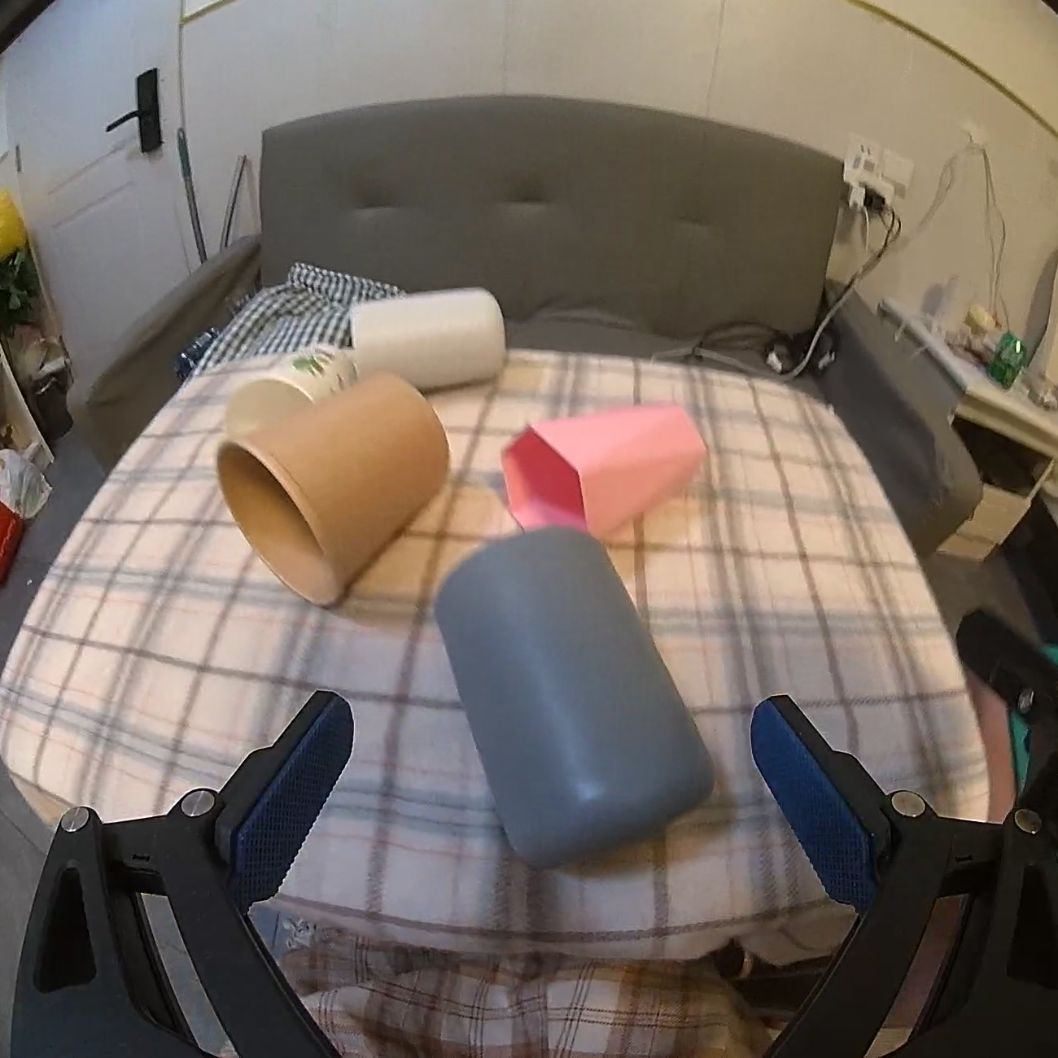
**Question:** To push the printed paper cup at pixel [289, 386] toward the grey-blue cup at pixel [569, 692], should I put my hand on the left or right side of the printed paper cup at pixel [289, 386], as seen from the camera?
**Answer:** left

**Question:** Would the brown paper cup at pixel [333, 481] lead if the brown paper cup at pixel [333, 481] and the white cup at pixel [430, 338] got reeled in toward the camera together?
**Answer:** yes

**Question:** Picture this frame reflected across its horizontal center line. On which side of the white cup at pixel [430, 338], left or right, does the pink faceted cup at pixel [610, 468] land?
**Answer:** right

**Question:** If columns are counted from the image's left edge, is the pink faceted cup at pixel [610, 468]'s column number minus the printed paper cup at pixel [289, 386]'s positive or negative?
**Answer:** positive

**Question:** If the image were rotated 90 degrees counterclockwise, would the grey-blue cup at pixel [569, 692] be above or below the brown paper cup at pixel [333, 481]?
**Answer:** above

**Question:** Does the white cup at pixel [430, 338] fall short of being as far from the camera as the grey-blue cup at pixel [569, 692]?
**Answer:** no

